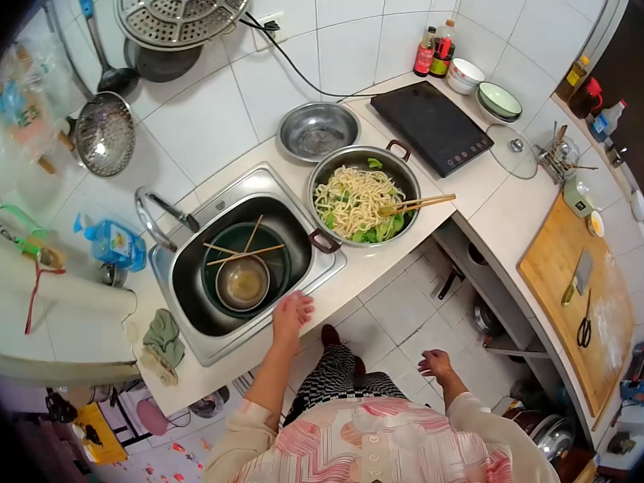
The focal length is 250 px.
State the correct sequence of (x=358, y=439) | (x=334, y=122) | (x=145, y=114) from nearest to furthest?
(x=358, y=439), (x=145, y=114), (x=334, y=122)

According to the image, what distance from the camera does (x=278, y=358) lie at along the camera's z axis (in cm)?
41.4

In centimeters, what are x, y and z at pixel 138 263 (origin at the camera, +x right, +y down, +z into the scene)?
(-56.1, 7.4, 59.8)

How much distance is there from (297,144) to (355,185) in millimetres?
236

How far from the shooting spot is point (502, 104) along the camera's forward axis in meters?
0.617

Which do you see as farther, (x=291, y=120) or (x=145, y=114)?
(x=291, y=120)

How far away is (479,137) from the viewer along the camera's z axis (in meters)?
0.643

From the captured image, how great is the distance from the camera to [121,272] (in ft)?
1.870

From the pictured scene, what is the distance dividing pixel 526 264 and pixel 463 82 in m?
0.713

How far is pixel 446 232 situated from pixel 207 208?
3.131 ft

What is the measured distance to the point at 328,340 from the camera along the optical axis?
1175 mm

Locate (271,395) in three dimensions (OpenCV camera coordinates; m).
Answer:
(-0.092, 0.269, 0.365)

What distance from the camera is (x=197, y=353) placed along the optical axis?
20.88 inches

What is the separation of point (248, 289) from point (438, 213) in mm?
596

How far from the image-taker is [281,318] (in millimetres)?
460

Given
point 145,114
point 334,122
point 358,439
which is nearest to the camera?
point 358,439

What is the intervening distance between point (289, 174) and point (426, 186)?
406 millimetres

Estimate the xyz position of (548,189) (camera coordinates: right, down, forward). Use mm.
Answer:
(834, -185, 612)

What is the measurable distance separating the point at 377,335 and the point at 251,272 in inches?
32.17

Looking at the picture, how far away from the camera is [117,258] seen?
20.54 inches

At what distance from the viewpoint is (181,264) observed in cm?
64.3
